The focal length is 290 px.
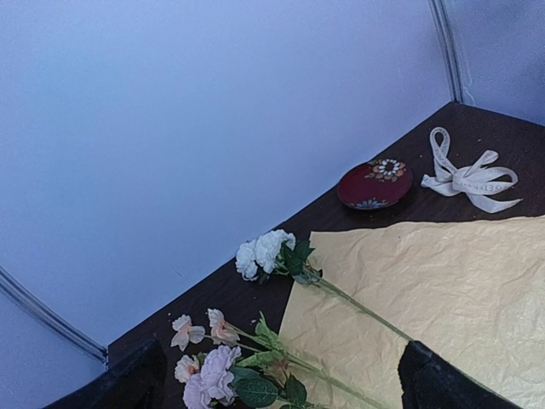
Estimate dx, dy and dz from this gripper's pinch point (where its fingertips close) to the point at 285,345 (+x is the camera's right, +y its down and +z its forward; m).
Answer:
(0.007, 0.139, 0.293)

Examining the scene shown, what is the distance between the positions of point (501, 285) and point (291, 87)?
48.4 cm

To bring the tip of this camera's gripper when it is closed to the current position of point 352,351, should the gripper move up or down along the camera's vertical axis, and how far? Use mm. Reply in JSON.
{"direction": "down", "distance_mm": 127}

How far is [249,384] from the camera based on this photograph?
0.946 feet

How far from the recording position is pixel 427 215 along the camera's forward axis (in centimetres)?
44.4

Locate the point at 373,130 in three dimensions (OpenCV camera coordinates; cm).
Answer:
(21.7, -19.1, 62.6)

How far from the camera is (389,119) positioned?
631mm

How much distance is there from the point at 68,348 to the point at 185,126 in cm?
55.2

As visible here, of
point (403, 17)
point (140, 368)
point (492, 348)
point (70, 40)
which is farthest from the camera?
point (403, 17)

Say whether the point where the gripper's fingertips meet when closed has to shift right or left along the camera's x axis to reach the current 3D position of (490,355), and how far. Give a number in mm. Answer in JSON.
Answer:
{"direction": "right", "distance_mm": 243}

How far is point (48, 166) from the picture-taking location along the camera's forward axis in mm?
385

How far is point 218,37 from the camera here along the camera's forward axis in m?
0.42

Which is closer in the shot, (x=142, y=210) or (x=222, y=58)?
(x=222, y=58)

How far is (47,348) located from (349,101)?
835 mm

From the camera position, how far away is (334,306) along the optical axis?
0.40 m

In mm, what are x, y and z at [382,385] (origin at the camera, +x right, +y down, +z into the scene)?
(122, 205, 284)

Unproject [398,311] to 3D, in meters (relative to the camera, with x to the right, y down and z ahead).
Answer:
(0.159, 0.132, 0.347)

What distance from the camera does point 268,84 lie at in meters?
0.49

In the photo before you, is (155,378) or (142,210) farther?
(142,210)

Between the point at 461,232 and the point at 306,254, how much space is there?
250 mm

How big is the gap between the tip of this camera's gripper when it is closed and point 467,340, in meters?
0.30

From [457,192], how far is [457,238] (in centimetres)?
10.3

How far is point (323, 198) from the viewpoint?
0.61m

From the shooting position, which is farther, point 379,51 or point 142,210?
point 379,51

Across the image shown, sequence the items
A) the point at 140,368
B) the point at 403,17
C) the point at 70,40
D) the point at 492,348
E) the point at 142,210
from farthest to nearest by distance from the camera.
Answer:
the point at 403,17 > the point at 142,210 > the point at 70,40 > the point at 492,348 > the point at 140,368

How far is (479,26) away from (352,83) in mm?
392

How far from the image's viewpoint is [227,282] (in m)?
0.54
